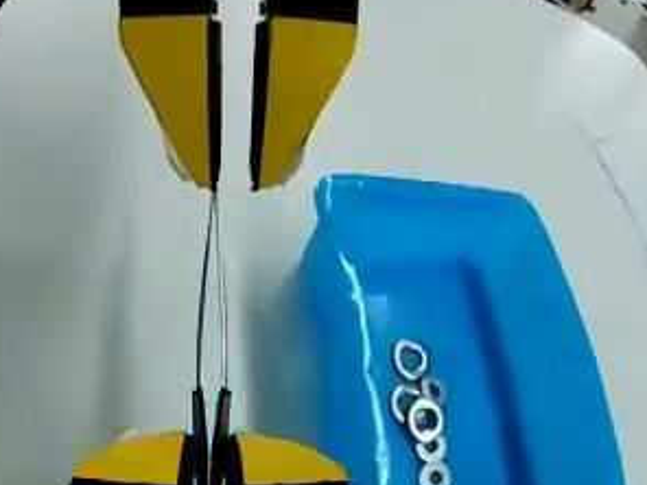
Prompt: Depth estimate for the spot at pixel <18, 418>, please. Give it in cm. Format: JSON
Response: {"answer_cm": 13.8}

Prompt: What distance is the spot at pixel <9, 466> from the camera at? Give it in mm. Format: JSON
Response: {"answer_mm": 126}

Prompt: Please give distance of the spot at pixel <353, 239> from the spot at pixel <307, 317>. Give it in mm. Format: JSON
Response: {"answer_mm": 42}

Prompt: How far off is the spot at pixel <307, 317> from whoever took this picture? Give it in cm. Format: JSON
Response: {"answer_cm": 20.8}

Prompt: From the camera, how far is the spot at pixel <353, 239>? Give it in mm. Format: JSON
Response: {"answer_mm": 215}

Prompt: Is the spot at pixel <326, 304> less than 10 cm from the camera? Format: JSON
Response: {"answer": false}

